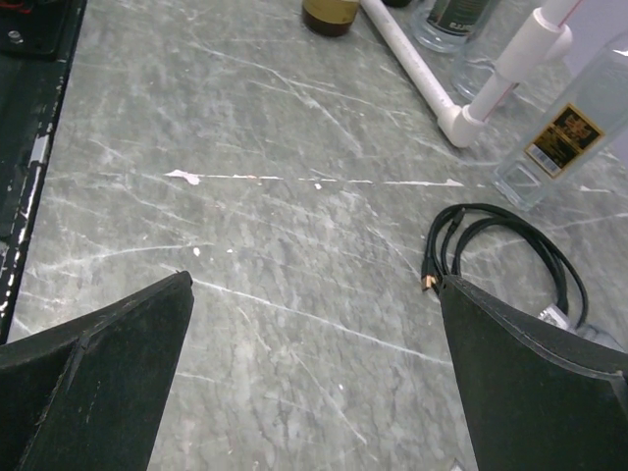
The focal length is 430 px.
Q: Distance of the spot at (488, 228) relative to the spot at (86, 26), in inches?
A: 20.3 in
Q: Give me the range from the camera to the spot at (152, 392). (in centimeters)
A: 12.0 cm
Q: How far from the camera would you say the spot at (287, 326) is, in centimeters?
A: 37.0 cm
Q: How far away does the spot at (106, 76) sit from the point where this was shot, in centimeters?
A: 46.5 cm
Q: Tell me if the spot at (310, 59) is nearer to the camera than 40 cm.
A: No
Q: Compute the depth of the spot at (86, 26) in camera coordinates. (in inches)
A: 19.6 in
